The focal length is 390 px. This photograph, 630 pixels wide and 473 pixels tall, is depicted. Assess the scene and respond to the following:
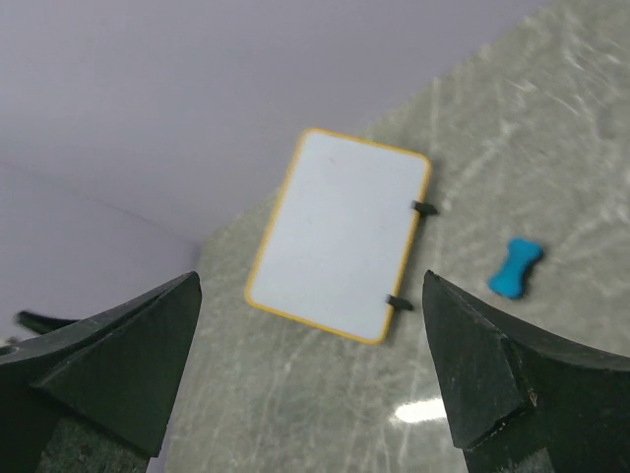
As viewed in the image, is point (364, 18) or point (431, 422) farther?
point (364, 18)

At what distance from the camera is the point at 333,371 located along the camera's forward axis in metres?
0.60

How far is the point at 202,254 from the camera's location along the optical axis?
3.613 ft

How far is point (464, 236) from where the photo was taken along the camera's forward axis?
53.6cm

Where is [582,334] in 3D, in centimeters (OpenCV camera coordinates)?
(26.8, 10.3, 39.5)

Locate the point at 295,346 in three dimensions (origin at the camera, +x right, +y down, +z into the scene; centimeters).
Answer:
(-4.8, 19.9, 68.7)

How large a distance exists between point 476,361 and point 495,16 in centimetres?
68.6

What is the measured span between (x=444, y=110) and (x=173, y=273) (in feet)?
2.65

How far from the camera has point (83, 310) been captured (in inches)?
34.04

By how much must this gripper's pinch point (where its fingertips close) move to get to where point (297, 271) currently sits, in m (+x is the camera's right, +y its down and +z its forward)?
(-0.032, 0.036, 0.425)

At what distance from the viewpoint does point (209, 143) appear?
32.84 inches

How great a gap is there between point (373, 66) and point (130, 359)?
27.15 inches

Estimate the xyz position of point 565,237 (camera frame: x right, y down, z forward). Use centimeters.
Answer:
(28.0, 0.4, 44.2)

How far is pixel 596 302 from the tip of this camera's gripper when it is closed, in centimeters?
38.5

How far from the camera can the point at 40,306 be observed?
2.660 feet

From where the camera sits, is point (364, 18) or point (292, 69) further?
point (292, 69)

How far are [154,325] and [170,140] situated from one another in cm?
80.1

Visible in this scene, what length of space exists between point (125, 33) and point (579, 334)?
2.518ft

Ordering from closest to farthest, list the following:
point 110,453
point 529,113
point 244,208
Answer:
point 110,453 → point 529,113 → point 244,208

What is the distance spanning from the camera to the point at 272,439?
63.9 cm

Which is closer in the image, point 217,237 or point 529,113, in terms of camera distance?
point 529,113

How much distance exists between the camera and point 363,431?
527mm

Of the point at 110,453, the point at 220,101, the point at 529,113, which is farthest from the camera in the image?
the point at 220,101

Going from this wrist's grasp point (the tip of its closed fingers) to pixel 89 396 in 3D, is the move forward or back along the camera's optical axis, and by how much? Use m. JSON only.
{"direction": "back", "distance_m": 0.068}

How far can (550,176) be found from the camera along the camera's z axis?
1.582ft

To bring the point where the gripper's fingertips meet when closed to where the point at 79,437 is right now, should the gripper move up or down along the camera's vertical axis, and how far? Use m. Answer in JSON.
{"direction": "down", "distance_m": 0.023}

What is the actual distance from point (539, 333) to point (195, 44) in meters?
0.71
